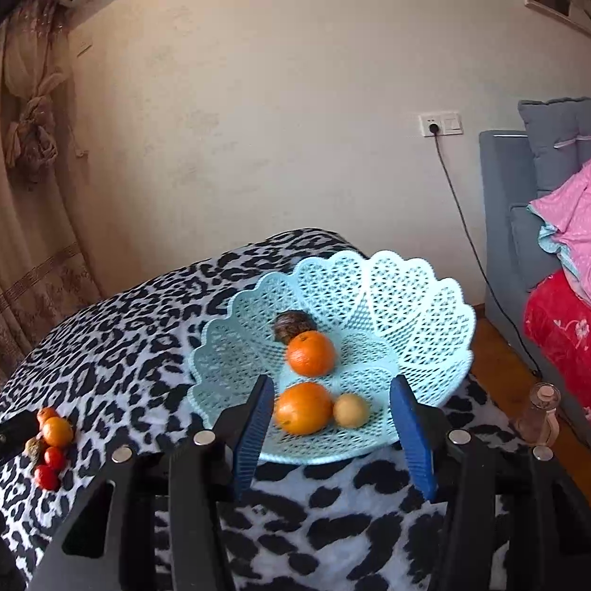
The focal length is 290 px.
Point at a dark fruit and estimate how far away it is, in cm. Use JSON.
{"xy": [293, 325], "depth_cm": 24.8}
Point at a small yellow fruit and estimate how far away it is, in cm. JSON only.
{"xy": [351, 411], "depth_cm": 18.4}
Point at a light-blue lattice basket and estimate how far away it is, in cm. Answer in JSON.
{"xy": [380, 293], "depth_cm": 28.1}
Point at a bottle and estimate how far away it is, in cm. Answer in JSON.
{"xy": [541, 416], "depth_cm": 65.2}
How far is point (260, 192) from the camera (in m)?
0.954
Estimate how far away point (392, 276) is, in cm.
27.3
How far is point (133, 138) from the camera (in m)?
0.769
